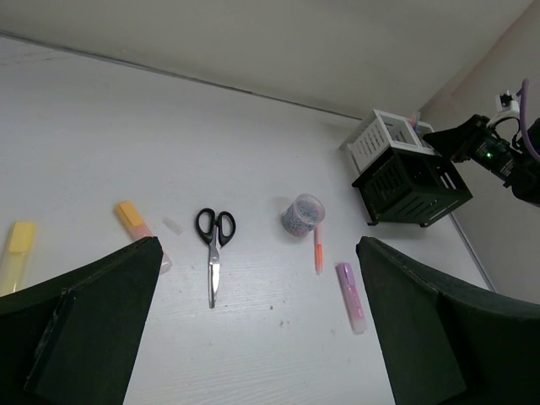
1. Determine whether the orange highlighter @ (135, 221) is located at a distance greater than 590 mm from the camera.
no
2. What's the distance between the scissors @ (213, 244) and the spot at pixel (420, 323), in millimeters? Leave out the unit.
432
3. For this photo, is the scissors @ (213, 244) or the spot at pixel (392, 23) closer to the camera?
scissors @ (213, 244)
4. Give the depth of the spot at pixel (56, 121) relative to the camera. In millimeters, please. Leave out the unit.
502
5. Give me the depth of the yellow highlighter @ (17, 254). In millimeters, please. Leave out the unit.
376
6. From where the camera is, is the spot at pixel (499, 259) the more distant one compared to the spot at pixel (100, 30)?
yes
